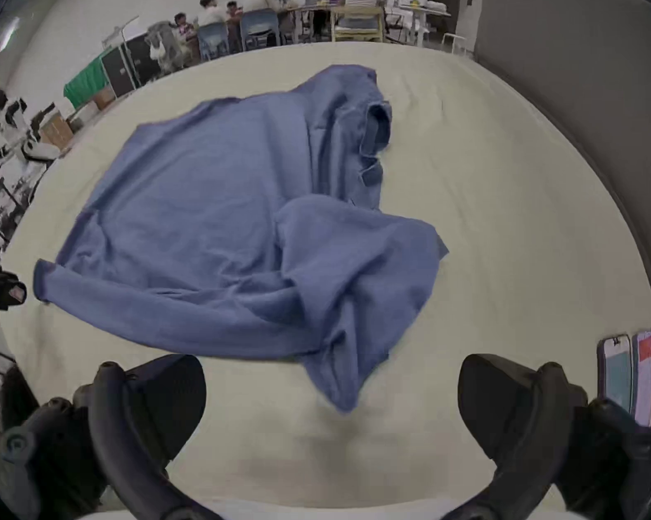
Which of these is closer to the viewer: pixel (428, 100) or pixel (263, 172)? pixel (263, 172)
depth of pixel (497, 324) about 6.2 in
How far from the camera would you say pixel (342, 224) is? about 7.3 in
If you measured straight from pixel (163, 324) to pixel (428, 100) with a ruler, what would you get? about 21.1 in
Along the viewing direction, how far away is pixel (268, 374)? about 6.2 in
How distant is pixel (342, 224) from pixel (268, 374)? about 5.1 in
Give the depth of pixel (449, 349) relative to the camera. about 6.1 in
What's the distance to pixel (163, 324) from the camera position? about 6.6 in
